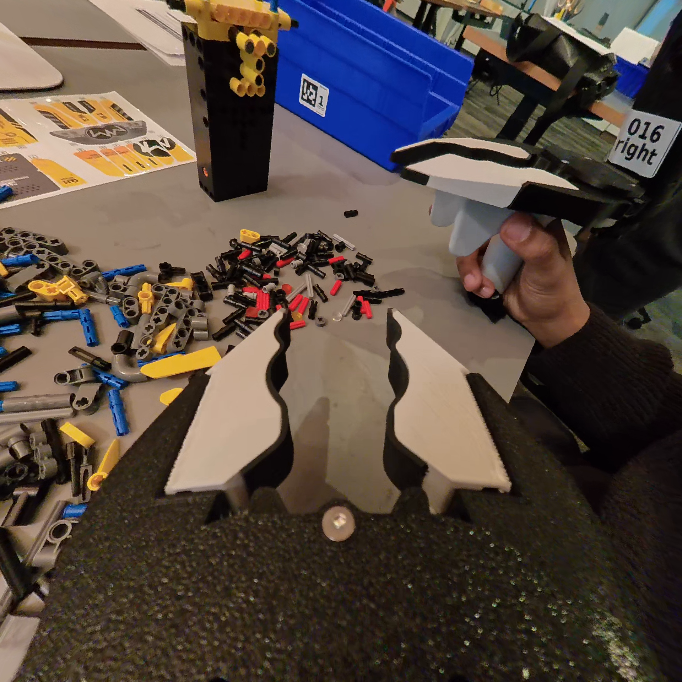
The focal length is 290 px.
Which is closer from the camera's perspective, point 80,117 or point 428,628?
point 428,628

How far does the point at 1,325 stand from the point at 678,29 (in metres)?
0.390

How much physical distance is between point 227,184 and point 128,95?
0.183 meters

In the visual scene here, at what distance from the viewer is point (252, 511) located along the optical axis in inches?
2.27

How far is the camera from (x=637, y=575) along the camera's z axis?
0.152 metres

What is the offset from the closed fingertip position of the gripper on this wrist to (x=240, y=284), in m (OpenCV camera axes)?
(-0.073, -0.027, 0.056)

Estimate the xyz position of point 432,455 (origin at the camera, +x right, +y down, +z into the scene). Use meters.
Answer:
(0.022, 0.027, 0.068)

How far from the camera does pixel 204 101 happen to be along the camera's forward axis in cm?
19.3

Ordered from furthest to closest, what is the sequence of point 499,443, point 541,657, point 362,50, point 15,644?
point 362,50
point 15,644
point 499,443
point 541,657

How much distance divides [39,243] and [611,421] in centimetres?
46.3

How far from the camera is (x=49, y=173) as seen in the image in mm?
215

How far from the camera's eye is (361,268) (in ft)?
0.828

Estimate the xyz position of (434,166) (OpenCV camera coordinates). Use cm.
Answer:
(5.3, -10.0, 16.3)

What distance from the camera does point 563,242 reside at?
21.0 cm

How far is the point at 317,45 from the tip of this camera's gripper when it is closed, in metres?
0.358

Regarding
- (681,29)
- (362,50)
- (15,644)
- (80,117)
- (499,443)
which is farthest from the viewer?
(362,50)

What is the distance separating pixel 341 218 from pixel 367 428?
213 mm

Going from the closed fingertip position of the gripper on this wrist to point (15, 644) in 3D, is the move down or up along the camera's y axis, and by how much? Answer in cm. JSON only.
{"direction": "down", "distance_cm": 12.0}

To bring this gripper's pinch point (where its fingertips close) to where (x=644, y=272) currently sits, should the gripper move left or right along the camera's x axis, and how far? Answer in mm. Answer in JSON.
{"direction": "right", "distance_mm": 897}

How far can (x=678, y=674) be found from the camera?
0.405ft

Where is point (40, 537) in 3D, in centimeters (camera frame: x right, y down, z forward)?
(-11.8, 7.7, 11.2)

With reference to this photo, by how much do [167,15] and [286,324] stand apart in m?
0.638

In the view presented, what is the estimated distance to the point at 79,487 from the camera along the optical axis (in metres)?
0.125

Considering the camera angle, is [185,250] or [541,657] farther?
[185,250]

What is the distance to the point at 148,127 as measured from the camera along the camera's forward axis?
281mm

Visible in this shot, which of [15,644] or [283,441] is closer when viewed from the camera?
[283,441]

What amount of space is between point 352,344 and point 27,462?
0.579 feet
